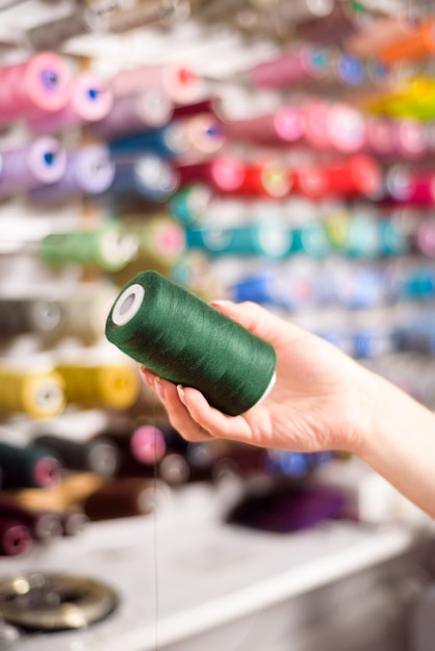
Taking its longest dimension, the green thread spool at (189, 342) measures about 0.4 ft.
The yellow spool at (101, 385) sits 4.2 ft from the camera.
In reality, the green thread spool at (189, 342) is 0.2 ft wide.
